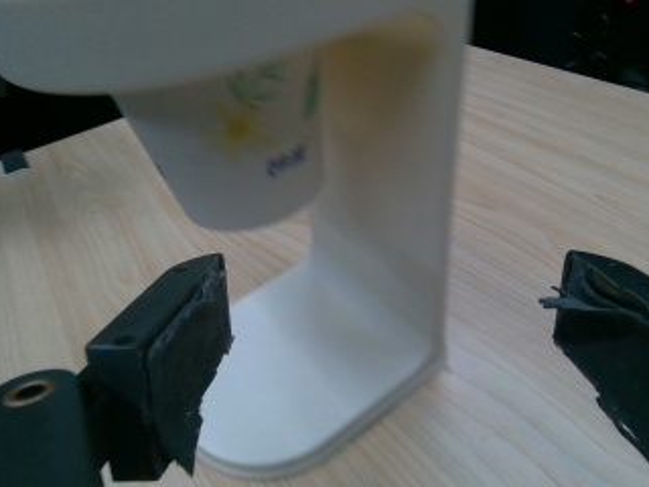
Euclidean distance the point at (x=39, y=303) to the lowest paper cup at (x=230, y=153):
24.2cm
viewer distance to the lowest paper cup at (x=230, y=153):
12.4cm
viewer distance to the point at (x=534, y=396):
20.2cm
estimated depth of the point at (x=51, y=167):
43.2cm
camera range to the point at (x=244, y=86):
11.3cm
